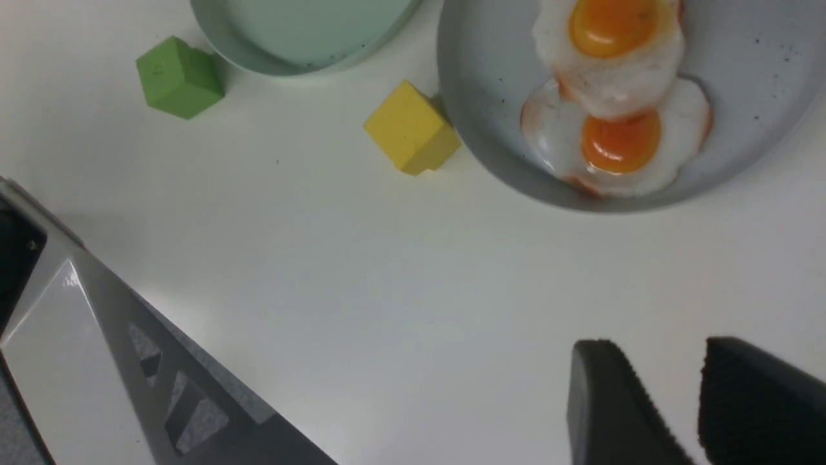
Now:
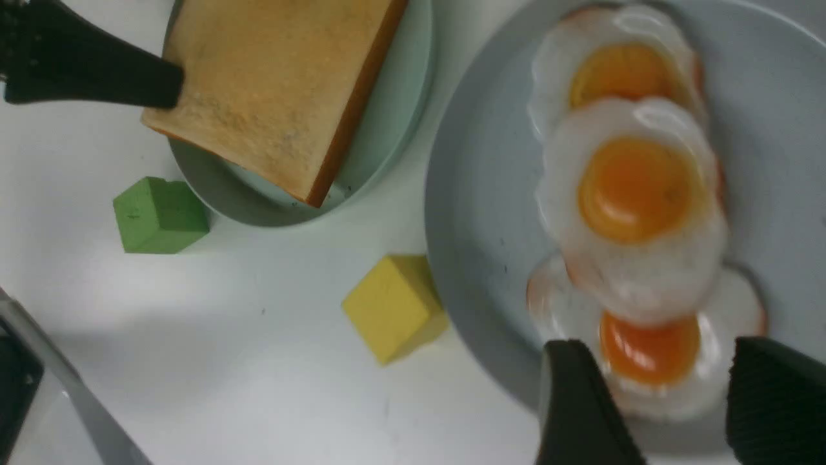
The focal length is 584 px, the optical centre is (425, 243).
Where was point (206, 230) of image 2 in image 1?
[222, 95]
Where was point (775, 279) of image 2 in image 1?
[718, 83]
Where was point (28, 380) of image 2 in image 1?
[32, 245]
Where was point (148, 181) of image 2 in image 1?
[174, 39]
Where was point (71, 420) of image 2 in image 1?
[75, 284]
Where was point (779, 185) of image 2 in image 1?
[721, 12]
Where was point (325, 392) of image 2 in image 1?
[337, 225]
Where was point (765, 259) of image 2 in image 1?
[711, 68]
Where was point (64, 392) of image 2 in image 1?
[69, 254]
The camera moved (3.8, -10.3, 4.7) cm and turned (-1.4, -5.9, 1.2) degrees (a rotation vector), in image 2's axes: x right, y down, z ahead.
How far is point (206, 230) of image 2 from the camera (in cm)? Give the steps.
In image 1: (222, 95)
Lens distortion: small
With the camera's turn undone = (222, 95) rotated by (1.4, 5.9, -1.2) degrees = (283, 88)
Disparity in y = 88 - 230 = -142 px
Pixels from centre = 88 - 243 = -155 px
Depth = (focal length * move down - pixels from centre * move ahead) / disparity = (584 * (-10.3) - (-155) * 4.7) / (-142) = (-6015.2 - (-728.5)) / (-142) = -5286.7 / (-142) = 37.2 cm
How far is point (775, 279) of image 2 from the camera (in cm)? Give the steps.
In image 1: (718, 83)
Lens distortion: small
With the camera's turn undone = (718, 83) rotated by (1.4, 5.9, -1.2) degrees = (796, 50)
Disparity in y = 50 - 279 = -229 px
Pixels from centre = 50 - 243 = -193 px
Depth = (focal length * move down - pixels from centre * move ahead) / disparity = (584 * (-10.3) - (-193) * 4.7) / (-229) = (-6015.2 - (-907.1)) / (-229) = -5108.1 / (-229) = 22.3 cm
